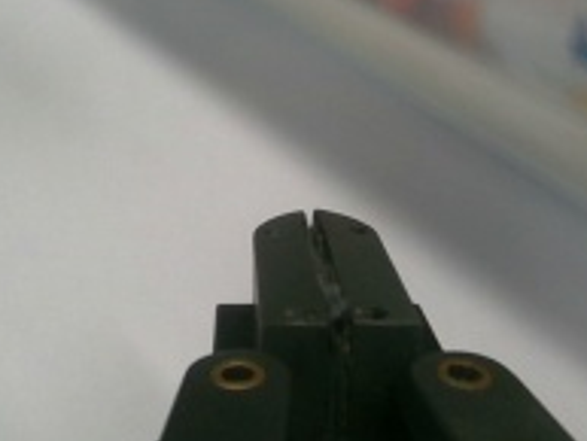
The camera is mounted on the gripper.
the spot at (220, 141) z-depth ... 24 cm
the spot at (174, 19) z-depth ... 27 cm
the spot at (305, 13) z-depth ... 26 cm
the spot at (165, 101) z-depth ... 25 cm
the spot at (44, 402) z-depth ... 18 cm
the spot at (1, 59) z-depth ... 27 cm
